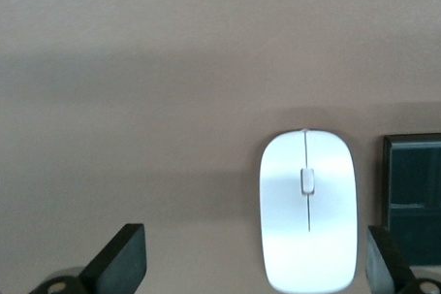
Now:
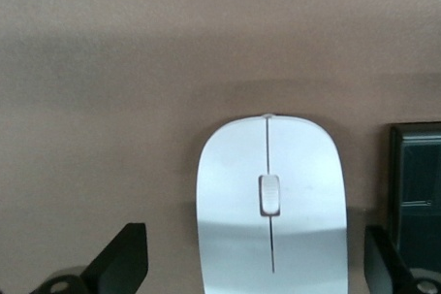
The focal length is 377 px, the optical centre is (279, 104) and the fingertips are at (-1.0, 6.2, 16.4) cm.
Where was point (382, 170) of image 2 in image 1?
[378, 172]
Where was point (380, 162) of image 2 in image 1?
[377, 162]
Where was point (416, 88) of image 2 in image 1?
[401, 110]
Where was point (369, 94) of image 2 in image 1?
[370, 116]
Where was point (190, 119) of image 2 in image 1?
[245, 130]
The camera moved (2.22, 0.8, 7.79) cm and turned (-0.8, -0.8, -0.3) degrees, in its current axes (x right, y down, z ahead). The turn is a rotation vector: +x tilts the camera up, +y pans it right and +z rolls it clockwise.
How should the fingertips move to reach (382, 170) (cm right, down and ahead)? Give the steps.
In image 1: (378, 172)
Lens distortion: small, but the parallax is too slight for a reliable depth
Depth: about 15.4 cm
Right of the camera = (x - centre x) * depth / focal length = (382 - 279) * 15.4 / 377 = 4.2 cm
Down from the camera = (y - centre y) * depth / focal length = (170 - 104) * 15.4 / 377 = 2.7 cm
Offset = (right, down, depth) - fingertips = (4.2, 2.7, 15.4) - (-1.0, 6.2, 16.4) = (5.2, -3.5, -1.0) cm
Between the fingers? no
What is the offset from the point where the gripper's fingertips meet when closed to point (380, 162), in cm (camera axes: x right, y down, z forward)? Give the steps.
In image 1: (377, 162)
Lens distortion: small
Corrected for the turn = (377, 162) rotated by (0.8, 0.8, 0.3) degrees = (382, 157)
Shift in y = 157 - 162 = -5 px, too small to triangulate
Depth: about 15.3 cm
Right of the camera = (x - centre x) * depth / focal length = (380 - 279) * 15.3 / 377 = 4.1 cm
Down from the camera = (y - centre y) * depth / focal length = (162 - 104) * 15.3 / 377 = 2.4 cm
Offset = (right, down, depth) - fingertips = (4.1, 2.4, 15.3) - (-1.0, 6.2, 16.4) = (5.1, -3.8, -1.1) cm
Between the fingers? no
